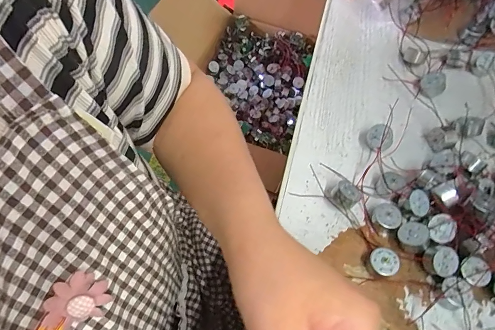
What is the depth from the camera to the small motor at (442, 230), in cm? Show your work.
Edge pixels: (442, 213), (442, 244)
Real span across the line of sight ≈ 2.6 cm
Span in the image = 244 - 213 = 31 px
Focal length ≈ 330 px
Depth = focal length * real span / span in the image = 330 * 2.6 / 31 = 27.7 cm
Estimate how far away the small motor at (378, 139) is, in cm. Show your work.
Edge pixels: (364, 137), (393, 137)
Real span across the line of sight ≈ 2.8 cm
Span in the image = 393 - 364 = 29 px
Depth = focal length * real span / span in the image = 330 * 2.8 / 29 = 31.9 cm
